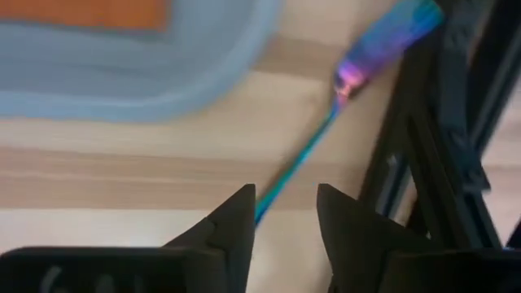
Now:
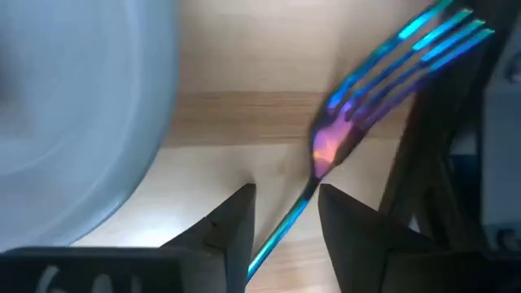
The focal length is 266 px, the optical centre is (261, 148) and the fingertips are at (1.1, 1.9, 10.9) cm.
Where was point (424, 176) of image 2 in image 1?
[408, 105]
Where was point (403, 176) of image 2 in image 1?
[393, 117]
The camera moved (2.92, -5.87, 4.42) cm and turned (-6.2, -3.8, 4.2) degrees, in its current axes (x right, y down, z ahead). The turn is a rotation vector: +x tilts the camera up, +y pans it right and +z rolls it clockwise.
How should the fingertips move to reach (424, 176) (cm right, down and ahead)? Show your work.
Match in image 1: (408, 105)
Lens distortion: small
With the camera's turn undone = (408, 105) rotated by (6.2, 3.8, -4.2) degrees = (431, 60)
Shift in y = 60 - 176 = -116 px
Pixels from centre = 60 - 148 = -88 px
Depth = (focal length * move down - pixels from centre * move ahead) / shift = (266 * (-5.87) - (-88) * 4.42) / (-116) = (-1561.42 - (-388.96)) / (-116) = -1172.46 / (-116) = 10.1 cm
Right of the camera = (x - centre x) * depth / focal length = (424 - 261) * 10.1 / 266 = 6.2 cm
Down from the camera = (y - centre y) * depth / focal length = (176 - 148) * 10.1 / 266 = 1.1 cm
From the fingertips = (right, down, depth) - fingertips = (6.2, 1.1, 10.1) - (1.1, 1.9, 10.9) = (5.1, -0.8, -0.8) cm
Between the fingers? no
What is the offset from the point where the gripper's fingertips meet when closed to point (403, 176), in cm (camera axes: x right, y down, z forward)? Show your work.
Match in image 1: (393, 117)
Lens distortion: small
With the camera's turn undone = (393, 117) rotated by (6.2, 3.8, -4.2) degrees = (415, 75)
Shift in y = 75 - 176 = -101 px
Pixels from centre = 75 - 148 = -73 px
Depth = (focal length * move down - pixels from centre * move ahead) / shift = (266 * (-5.87) - (-73) * 4.42) / (-101) = (-1561.42 - (-322.66)) / (-101) = -1238.76 / (-101) = 12.3 cm
Right of the camera = (x - centre x) * depth / focal length = (403 - 261) * 12.3 / 266 = 6.6 cm
Down from the camera = (y - centre y) * depth / focal length = (176 - 148) * 12.3 / 266 = 1.3 cm
From the fingertips = (right, down, depth) - fingertips = (6.6, 1.3, 12.3) - (1.1, 1.9, 10.9) = (5.5, -0.6, 1.4) cm
Between the fingers? no
